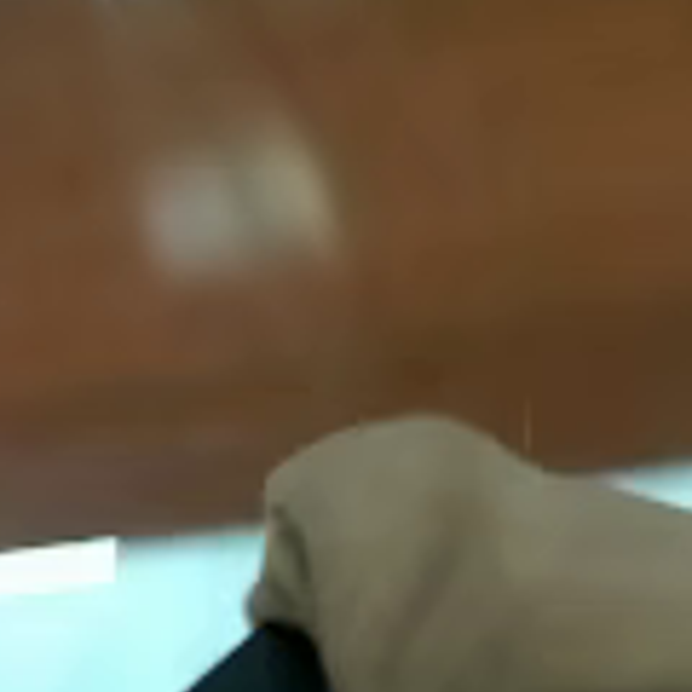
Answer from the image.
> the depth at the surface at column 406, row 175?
0.59 metres
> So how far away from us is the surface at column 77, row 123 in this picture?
0.65 metres
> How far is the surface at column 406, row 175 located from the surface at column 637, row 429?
0.16 metres
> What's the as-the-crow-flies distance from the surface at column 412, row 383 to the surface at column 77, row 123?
0.21 metres
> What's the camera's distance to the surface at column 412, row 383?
0.64 metres
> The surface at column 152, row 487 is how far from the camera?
0.70 metres
